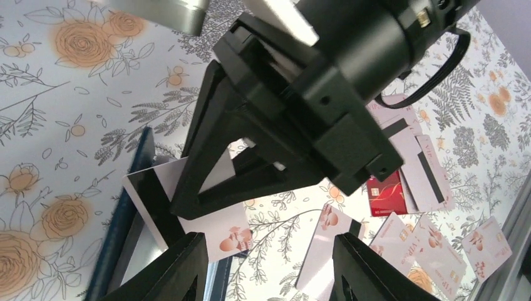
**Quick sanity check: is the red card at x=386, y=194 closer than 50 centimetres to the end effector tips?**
yes

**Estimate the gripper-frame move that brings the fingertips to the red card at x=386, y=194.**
right: 13.1 centimetres, down: 10.3 centimetres and forward: 18.7 centimetres

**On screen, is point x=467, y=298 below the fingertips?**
yes

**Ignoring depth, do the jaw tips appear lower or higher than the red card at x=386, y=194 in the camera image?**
lower

